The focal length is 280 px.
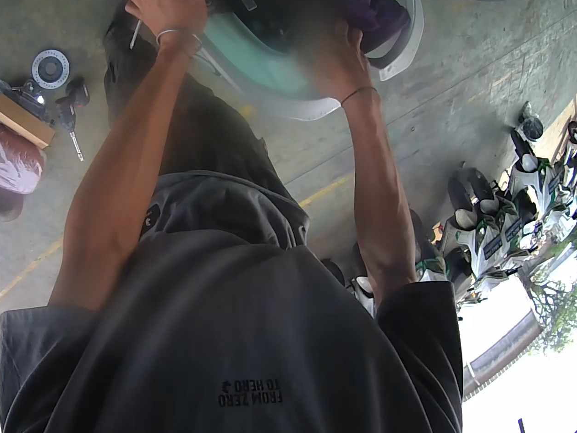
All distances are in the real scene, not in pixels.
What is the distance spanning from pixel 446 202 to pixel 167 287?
3.292 meters

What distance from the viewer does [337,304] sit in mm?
267

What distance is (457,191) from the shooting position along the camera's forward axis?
2614 mm

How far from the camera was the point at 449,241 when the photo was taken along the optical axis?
2.677 meters

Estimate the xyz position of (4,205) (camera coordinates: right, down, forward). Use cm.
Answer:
(-156.3, -3.9, 97.4)

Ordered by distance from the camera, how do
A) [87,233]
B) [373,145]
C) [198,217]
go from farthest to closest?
1. [198,217]
2. [373,145]
3. [87,233]

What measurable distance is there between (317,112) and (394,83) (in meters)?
1.336

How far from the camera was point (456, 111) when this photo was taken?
77.00 inches

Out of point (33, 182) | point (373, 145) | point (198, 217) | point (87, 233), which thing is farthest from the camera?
point (33, 182)

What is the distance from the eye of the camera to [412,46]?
39.3 cm

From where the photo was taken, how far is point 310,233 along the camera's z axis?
216.1 cm

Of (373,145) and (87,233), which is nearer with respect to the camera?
(87,233)

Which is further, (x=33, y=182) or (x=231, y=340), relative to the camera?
(x=33, y=182)

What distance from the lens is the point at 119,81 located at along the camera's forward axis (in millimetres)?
468

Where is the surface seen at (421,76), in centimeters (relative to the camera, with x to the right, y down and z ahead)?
(89.3, -85.5, 150.1)

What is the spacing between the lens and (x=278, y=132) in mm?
1482

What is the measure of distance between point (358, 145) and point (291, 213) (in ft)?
0.603

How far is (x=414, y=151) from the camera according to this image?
2.077 meters

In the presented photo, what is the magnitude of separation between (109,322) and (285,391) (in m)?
0.141

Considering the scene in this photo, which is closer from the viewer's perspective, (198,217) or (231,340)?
(231,340)

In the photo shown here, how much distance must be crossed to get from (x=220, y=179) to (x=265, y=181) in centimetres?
11.4

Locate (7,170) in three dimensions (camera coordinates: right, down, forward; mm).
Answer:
(-1218, -197, 769)

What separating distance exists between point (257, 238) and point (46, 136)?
3.648ft
